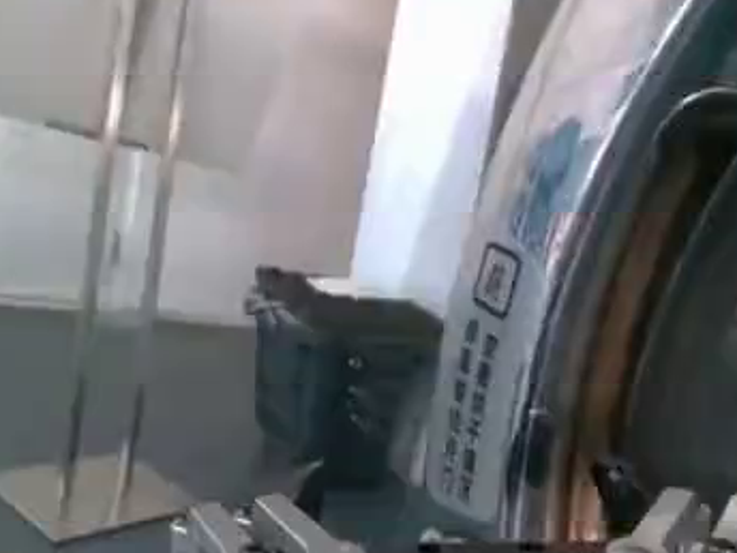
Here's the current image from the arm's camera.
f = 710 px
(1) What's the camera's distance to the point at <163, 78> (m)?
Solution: 1.27 m.
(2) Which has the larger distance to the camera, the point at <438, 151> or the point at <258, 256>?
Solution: The point at <258, 256>.
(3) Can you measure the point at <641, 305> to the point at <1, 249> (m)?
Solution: 2.75 m.
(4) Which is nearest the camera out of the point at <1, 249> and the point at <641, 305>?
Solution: The point at <641, 305>.
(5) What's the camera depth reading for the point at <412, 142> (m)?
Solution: 1.76 m.
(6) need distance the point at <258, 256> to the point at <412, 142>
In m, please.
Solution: 1.42 m.
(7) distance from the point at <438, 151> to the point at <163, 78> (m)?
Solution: 0.65 m.
